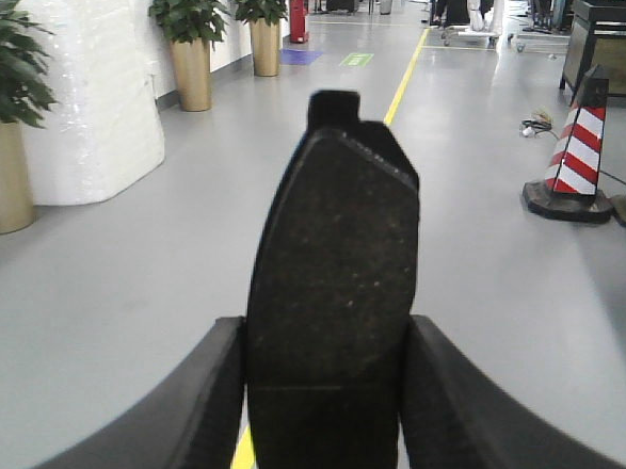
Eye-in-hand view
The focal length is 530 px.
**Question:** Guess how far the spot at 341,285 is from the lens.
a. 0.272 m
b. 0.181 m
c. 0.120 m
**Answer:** c

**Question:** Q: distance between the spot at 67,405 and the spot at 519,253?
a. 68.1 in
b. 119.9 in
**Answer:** a

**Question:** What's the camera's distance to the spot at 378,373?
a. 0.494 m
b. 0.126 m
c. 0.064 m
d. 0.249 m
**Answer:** b

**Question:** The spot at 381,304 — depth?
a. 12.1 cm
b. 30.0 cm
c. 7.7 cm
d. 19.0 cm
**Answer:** a

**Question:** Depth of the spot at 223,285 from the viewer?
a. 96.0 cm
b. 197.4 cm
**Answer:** b

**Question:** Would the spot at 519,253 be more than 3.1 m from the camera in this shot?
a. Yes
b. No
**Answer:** b

